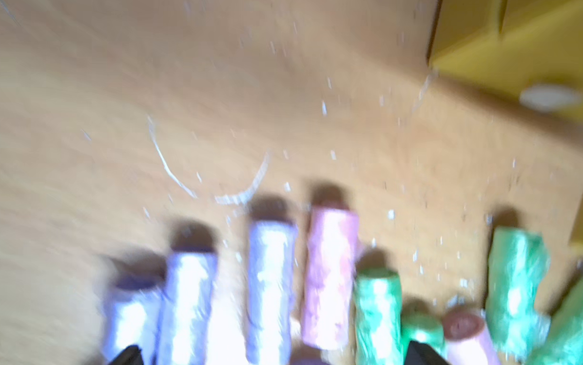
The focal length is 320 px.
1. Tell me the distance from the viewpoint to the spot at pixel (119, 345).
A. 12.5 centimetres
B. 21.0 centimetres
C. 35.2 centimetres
B
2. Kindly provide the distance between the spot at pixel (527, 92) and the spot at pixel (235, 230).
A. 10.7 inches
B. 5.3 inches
A
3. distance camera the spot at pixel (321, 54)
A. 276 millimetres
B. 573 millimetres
A
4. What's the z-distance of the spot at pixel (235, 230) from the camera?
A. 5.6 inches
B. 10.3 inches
B
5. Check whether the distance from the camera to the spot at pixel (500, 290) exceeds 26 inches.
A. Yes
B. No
B
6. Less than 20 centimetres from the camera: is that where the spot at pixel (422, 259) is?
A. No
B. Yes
A
